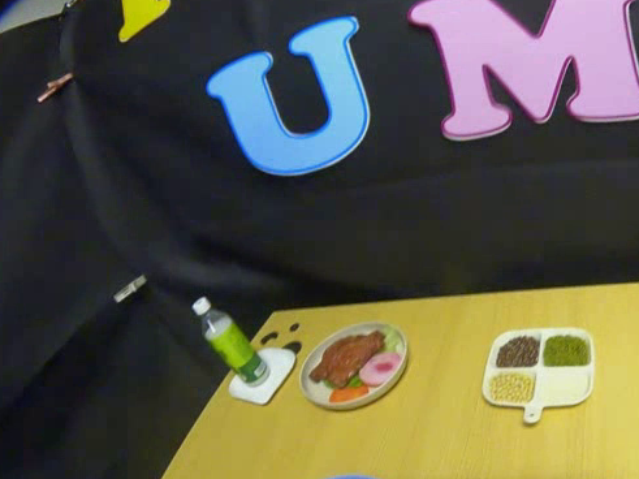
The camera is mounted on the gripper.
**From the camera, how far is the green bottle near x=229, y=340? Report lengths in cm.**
76.9

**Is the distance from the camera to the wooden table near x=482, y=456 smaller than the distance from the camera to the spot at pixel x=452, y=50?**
Yes

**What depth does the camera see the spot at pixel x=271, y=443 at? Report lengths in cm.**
62.9

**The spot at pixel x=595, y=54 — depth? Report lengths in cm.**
50.5

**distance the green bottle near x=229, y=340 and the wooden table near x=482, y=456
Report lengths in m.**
0.507

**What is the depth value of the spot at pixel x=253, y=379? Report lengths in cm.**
79.6

